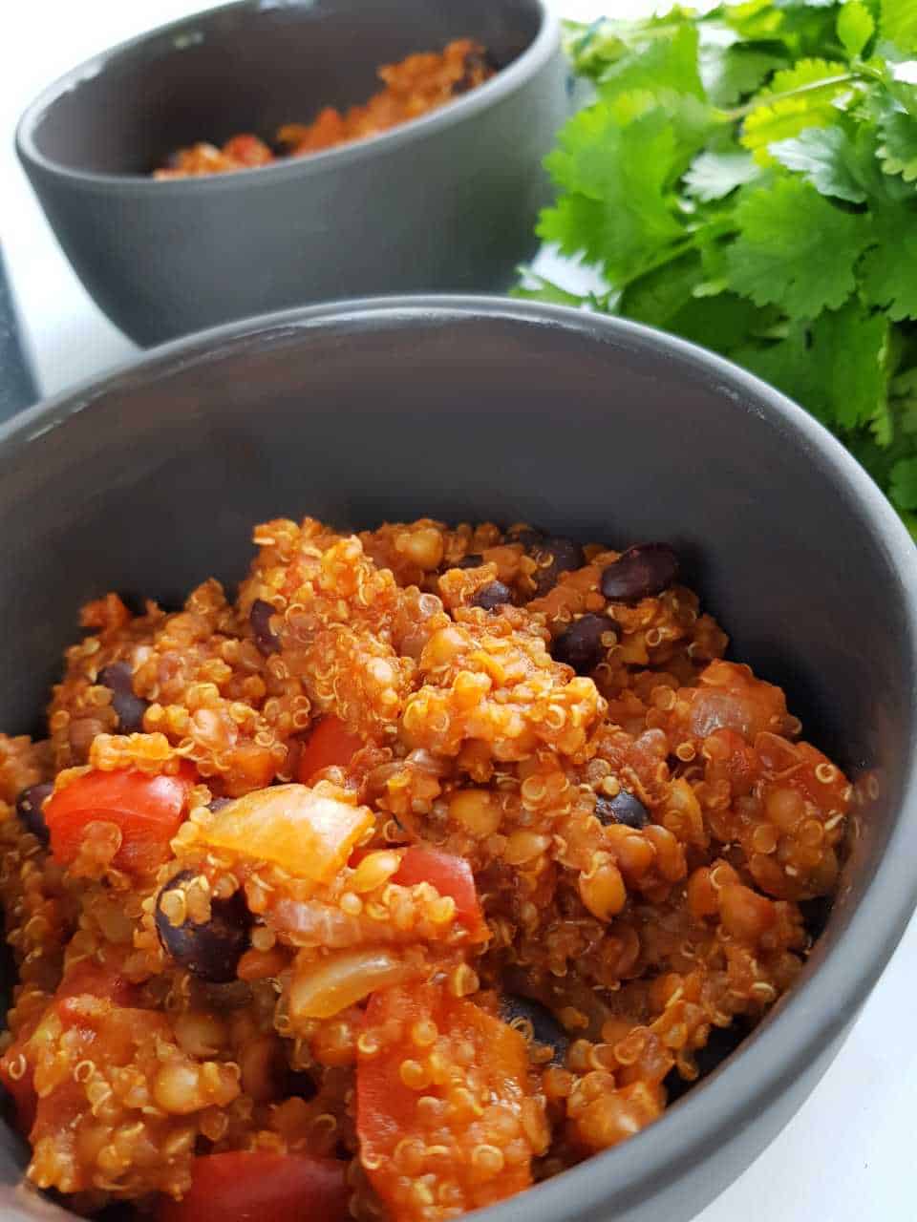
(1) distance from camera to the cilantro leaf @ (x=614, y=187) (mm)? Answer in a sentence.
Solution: The cilantro leaf @ (x=614, y=187) is at a depth of 367mm.
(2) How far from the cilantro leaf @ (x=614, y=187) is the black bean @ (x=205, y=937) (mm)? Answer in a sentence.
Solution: Going straight from the black bean @ (x=205, y=937) to the cilantro leaf @ (x=614, y=187) covers 176mm.
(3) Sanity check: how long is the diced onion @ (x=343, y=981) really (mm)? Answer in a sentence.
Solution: Tip to tip, the diced onion @ (x=343, y=981) measures about 16mm.
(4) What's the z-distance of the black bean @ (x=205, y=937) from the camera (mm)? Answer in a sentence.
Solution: The camera sees the black bean @ (x=205, y=937) at a depth of 263mm.
